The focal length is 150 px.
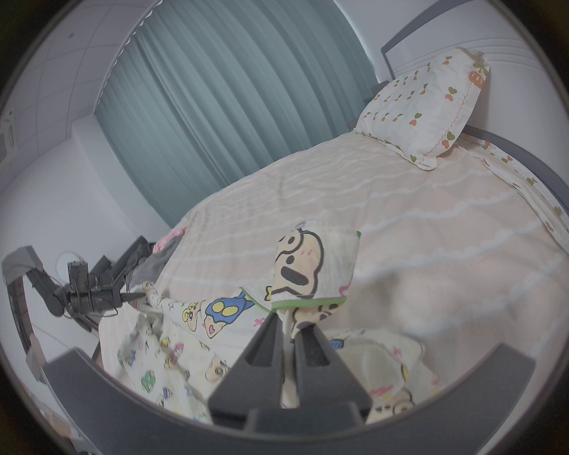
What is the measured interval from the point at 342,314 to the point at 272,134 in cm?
144.6

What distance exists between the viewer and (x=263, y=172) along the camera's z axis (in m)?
0.978

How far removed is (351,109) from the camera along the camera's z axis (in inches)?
40.08

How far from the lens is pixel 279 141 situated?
1.276m

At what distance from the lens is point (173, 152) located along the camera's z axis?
4.710 feet

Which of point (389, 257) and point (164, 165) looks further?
point (164, 165)

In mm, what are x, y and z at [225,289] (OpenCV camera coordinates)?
(-110, 117, 270)

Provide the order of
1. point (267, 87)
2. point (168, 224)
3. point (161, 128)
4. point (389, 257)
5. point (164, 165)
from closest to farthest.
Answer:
1. point (389, 257)
2. point (267, 87)
3. point (161, 128)
4. point (164, 165)
5. point (168, 224)

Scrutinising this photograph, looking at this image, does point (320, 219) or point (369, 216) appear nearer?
point (369, 216)

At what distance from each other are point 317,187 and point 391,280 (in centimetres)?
33.2

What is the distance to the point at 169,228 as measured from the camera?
7.446 feet

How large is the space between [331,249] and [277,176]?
0.731 metres

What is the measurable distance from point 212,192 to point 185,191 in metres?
0.438

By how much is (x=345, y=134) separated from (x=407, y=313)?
103.4 centimetres

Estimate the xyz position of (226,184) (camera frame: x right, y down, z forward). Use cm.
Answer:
(-64.1, -47.9, 162.9)

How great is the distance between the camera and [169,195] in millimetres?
1855

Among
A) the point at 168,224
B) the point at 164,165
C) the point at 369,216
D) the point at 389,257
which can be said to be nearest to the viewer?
the point at 389,257

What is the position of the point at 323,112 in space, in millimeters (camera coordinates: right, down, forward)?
(330, -957, 1066)

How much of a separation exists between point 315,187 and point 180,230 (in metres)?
0.783

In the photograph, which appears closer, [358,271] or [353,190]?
[358,271]

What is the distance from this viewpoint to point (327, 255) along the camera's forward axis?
0.223 ft

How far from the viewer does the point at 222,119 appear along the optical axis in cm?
119.3

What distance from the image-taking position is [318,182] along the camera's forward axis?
0.451 meters
